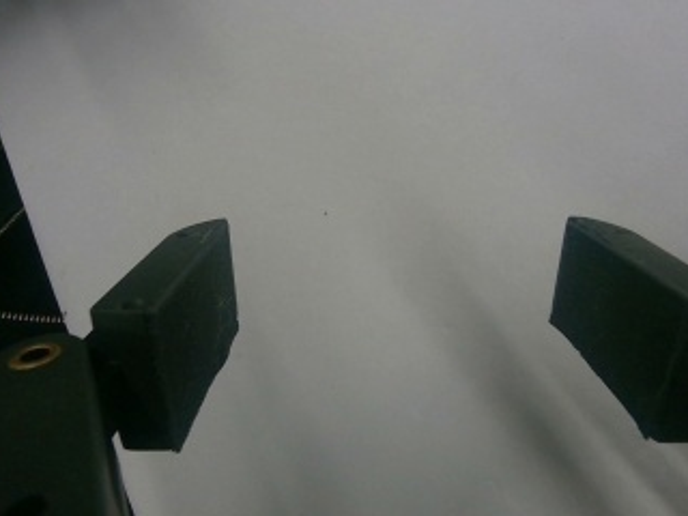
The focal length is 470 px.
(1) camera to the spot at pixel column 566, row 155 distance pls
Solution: 0.160 m
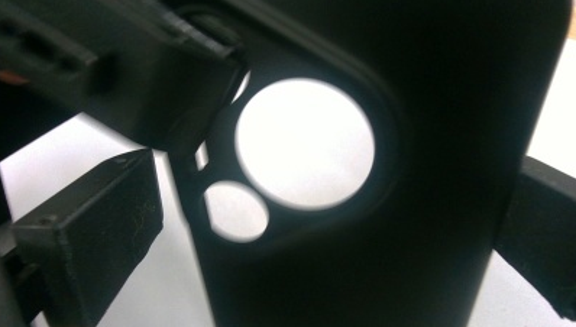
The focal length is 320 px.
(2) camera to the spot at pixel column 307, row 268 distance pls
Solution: 0.092 m
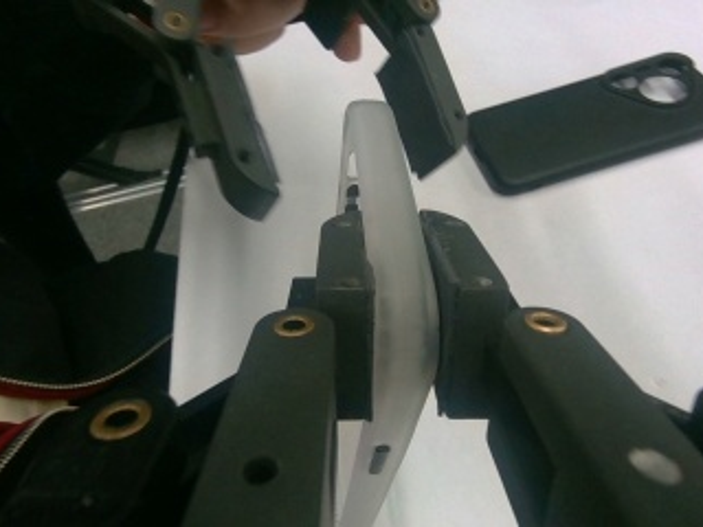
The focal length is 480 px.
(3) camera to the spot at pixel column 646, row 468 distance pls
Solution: 0.046 m
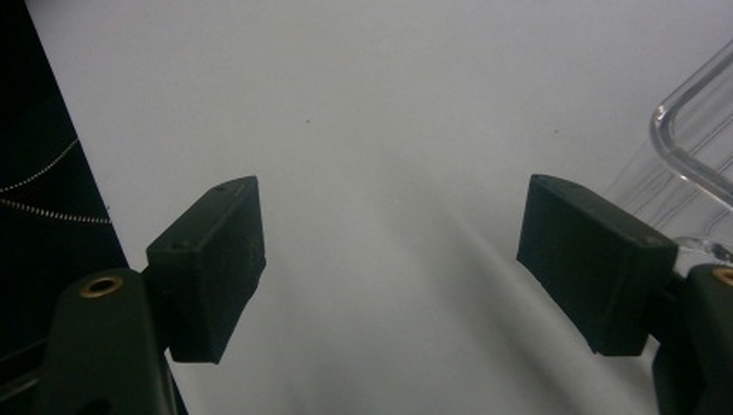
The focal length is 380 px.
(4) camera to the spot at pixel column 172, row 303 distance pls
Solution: 0.071 m
